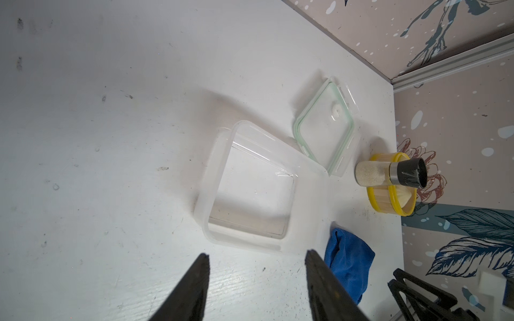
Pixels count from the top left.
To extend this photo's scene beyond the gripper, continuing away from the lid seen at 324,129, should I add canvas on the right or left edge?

left

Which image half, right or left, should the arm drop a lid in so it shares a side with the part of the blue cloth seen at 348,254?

right

